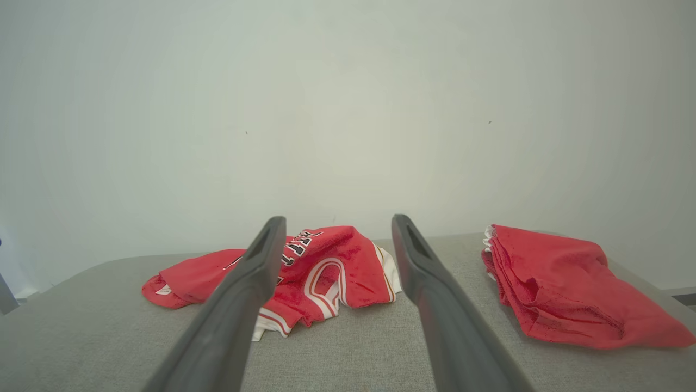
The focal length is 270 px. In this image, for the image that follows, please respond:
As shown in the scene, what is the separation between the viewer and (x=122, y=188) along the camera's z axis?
733mm

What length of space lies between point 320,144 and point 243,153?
199 millimetres

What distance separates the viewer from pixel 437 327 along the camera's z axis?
0.068m

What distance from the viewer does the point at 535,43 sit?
529mm

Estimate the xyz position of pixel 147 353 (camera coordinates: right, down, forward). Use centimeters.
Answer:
(-24.0, 16.4, 30.3)

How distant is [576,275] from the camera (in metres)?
0.288

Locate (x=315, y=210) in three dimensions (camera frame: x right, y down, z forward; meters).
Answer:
(-0.089, -0.011, 0.690)

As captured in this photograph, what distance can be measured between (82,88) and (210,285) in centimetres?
74.4

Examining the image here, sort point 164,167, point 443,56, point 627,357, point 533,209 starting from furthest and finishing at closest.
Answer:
1. point 164,167
2. point 533,209
3. point 443,56
4. point 627,357

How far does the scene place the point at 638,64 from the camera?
512 mm

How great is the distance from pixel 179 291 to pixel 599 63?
0.886 meters

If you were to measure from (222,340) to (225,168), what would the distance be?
702mm

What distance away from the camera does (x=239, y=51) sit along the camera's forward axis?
59.9cm

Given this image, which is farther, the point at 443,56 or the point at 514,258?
the point at 443,56

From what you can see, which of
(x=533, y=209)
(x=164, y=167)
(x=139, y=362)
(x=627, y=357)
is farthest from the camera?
(x=164, y=167)

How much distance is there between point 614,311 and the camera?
0.250 metres

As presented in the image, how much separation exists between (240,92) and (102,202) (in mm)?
548

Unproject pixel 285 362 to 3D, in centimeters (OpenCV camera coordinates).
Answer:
(-6.7, 15.5, 27.3)

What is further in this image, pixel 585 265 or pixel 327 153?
pixel 327 153

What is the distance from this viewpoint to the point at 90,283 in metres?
0.499

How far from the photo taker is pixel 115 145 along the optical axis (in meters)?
0.698

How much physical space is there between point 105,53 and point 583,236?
1.272 m
